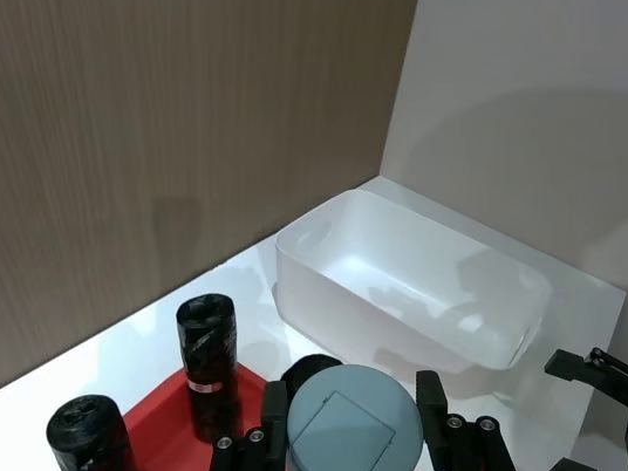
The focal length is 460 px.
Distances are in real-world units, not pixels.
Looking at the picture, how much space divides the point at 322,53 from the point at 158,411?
0.491 m

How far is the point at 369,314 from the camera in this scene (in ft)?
1.580

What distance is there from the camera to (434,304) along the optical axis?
656mm

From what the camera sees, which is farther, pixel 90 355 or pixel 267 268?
pixel 267 268

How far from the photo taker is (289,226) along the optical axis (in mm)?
576

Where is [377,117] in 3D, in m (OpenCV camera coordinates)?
(0.117, -0.215, 0.843)

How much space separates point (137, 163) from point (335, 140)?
0.363 m

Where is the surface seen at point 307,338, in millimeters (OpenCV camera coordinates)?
(-8, 130, 583)

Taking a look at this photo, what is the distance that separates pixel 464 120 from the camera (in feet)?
2.618

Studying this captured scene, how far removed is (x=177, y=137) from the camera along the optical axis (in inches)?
20.22

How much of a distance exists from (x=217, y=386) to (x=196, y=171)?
266 mm

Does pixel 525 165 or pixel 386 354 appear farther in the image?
pixel 525 165

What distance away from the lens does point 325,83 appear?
0.676 m

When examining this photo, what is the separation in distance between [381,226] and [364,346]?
0.692 ft

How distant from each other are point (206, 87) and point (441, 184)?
1.696 feet

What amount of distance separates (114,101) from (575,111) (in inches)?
25.11

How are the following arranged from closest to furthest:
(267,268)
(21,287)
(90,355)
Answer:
(21,287) → (90,355) → (267,268)

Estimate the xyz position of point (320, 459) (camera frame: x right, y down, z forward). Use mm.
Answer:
(2, 80, 163)

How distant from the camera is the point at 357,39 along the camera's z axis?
686mm

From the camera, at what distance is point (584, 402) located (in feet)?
1.742

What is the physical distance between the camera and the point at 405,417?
166 mm

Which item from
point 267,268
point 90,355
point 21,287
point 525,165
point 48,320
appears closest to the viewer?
point 21,287
